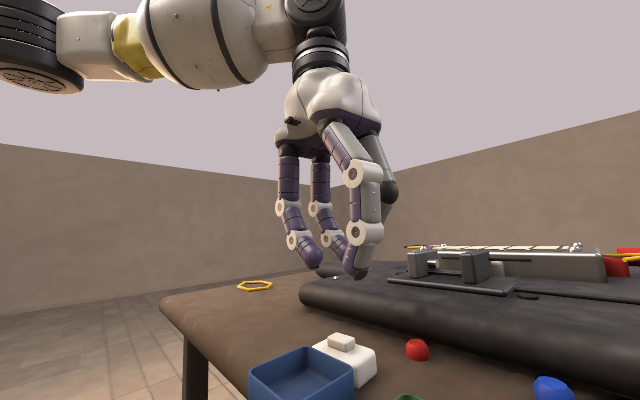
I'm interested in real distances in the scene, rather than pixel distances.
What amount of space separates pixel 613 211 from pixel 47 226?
9100 millimetres

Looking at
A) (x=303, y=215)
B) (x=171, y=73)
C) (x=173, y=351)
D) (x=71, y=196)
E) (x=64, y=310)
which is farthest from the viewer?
(x=303, y=215)

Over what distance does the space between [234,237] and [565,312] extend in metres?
6.312

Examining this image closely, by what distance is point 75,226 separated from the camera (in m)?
4.216

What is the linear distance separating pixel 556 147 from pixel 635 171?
3.293 feet

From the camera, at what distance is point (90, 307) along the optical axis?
12.556 feet

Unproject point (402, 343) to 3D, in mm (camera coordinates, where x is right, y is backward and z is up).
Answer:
(120, -354, -209)

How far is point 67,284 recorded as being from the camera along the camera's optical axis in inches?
159.74

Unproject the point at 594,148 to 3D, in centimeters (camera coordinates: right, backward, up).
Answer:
(453.7, -402.5, 85.1)

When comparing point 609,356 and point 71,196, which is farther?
point 71,196

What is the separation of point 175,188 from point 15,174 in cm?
222.3

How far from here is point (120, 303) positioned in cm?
399.6

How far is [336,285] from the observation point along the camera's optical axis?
1.628ft

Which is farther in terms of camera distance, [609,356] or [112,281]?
[112,281]

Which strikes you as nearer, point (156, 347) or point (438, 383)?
point (438, 383)

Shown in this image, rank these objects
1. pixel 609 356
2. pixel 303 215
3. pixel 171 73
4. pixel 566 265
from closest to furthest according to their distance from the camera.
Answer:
pixel 609 356
pixel 171 73
pixel 566 265
pixel 303 215

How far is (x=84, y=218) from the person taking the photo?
430.5 cm

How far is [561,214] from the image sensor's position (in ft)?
13.986

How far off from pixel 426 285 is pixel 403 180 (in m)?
6.475

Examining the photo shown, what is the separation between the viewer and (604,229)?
389.0cm

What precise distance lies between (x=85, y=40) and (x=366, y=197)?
492 millimetres

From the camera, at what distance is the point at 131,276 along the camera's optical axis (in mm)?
4625

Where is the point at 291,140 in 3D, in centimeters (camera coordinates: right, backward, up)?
(-4.0, -34.2, 8.4)
